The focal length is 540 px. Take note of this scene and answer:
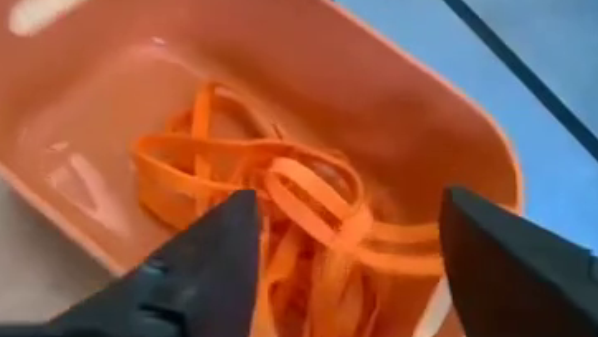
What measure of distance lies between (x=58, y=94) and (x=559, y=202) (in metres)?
1.397

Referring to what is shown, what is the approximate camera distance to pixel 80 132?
0.187 m

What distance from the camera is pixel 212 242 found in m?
0.081

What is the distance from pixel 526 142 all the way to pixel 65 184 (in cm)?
142.3

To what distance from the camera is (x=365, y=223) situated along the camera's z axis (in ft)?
0.549

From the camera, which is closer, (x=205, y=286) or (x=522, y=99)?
(x=205, y=286)

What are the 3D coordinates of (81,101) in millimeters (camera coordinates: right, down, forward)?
(-78, -24, 190)

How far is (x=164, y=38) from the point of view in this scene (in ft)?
0.665

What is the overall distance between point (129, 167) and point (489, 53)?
1523mm

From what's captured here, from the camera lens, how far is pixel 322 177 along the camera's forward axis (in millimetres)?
182

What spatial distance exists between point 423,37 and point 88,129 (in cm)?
142.1

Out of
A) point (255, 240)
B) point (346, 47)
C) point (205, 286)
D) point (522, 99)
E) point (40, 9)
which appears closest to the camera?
point (205, 286)

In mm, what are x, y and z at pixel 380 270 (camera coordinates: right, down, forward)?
(24, 29, 160)

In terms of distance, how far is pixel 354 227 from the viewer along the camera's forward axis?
0.164m

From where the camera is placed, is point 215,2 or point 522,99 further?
point 522,99

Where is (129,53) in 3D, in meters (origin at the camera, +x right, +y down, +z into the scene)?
(-0.063, -0.043, 0.198)

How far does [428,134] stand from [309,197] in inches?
1.95

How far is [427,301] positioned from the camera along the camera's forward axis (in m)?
0.164

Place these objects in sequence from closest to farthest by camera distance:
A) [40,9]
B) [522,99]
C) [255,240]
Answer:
[255,240], [40,9], [522,99]

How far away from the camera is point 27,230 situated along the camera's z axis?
17.5cm

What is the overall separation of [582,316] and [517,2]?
6.086 feet

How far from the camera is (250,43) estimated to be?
19.6 centimetres
